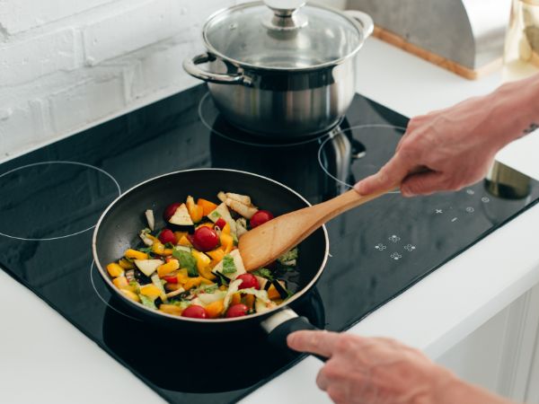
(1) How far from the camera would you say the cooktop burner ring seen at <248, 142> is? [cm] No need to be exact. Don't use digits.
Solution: One hundred seventy centimetres.
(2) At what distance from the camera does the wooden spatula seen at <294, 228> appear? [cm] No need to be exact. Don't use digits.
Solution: One hundred forty-four centimetres.
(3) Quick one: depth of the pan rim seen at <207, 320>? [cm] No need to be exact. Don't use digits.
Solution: One hundred thirty-two centimetres.
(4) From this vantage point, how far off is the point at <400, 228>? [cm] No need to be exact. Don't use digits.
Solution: One hundred fifty-five centimetres.
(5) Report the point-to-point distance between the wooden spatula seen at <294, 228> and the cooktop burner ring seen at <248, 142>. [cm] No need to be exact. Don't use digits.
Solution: Twenty-nine centimetres.
